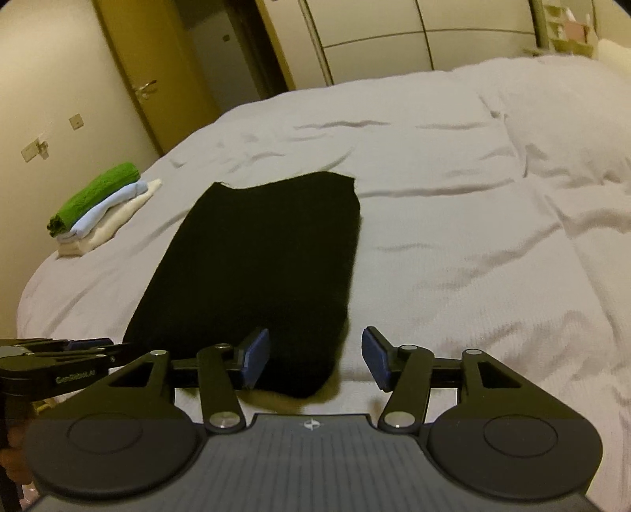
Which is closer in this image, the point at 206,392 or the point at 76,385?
the point at 206,392

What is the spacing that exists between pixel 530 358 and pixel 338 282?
0.163 meters

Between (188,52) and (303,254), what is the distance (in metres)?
2.523

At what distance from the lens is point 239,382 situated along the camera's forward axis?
88 millimetres

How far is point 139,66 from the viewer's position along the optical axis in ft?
4.495

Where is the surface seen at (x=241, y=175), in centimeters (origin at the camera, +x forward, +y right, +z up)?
(58.0, -15.4, 19.4)

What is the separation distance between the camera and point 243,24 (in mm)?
2371

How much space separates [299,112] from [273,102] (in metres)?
0.386

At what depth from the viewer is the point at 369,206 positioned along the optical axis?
1.211 feet

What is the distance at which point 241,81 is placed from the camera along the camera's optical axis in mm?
2766

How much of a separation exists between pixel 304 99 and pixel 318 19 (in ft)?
4.126

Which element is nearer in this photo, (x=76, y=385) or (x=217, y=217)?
(x=76, y=385)

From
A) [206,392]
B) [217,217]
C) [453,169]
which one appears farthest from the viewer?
[453,169]

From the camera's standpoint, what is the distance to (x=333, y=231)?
27.8cm

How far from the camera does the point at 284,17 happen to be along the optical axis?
151.7 cm

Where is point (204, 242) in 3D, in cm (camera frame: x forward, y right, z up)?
(29.1, -11.6, 2.6)

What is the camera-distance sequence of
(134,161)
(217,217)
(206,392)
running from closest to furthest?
1. (206,392)
2. (217,217)
3. (134,161)

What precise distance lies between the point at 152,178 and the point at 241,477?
0.978 meters

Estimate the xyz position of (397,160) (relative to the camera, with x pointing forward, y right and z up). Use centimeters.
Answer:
(45.3, 13.7, 17.9)

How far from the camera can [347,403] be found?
18.1 cm

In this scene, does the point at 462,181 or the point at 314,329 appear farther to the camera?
the point at 462,181

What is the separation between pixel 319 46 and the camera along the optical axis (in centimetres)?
167.8

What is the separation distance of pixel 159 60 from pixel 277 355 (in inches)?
90.66
